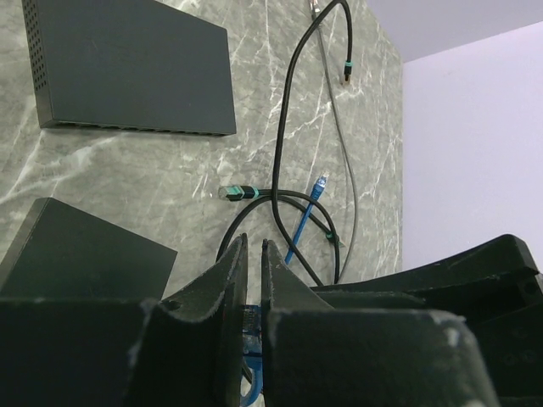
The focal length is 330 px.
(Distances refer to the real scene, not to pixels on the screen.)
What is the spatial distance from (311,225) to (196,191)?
0.674ft

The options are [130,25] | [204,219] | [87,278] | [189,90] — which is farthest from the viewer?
[204,219]

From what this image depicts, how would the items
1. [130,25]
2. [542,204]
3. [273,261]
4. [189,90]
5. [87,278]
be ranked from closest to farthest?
1. [273,261]
2. [87,278]
3. [130,25]
4. [189,90]
5. [542,204]

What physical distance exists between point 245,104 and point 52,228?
0.237m

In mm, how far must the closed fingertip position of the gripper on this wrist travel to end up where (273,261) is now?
40

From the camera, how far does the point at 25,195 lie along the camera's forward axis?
0.206 meters

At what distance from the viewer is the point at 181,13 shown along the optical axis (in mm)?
273

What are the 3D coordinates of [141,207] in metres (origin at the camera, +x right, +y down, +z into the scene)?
(-0.104, 0.001, 0.267)

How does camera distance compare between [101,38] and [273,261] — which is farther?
[101,38]

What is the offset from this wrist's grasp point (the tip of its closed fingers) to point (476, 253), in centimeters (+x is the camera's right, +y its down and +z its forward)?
(10.6, 0.6, 1.1)

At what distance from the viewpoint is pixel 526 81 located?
685mm

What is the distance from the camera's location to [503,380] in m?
0.140

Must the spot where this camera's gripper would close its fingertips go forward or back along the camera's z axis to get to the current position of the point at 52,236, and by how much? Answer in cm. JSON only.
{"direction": "forward", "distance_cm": 4.6}

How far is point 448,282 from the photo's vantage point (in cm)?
15.9

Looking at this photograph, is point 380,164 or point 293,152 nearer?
point 293,152

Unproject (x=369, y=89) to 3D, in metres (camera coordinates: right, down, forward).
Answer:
(0.196, -0.230, 0.654)

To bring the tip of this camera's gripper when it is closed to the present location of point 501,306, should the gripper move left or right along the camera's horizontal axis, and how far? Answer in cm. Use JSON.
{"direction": "right", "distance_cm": 11.7}

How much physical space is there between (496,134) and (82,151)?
785 mm

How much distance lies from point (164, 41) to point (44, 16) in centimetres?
8.3

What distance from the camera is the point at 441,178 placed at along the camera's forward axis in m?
0.758

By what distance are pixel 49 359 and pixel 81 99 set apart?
0.222 meters

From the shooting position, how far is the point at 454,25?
2.337ft

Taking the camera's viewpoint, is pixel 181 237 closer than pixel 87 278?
No

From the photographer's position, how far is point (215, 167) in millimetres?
331

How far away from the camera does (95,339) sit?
0.031 metres

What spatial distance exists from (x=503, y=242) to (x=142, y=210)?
0.242 metres

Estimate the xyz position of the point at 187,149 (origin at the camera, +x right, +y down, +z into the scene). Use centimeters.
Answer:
(-7.6, -5.2, 30.5)
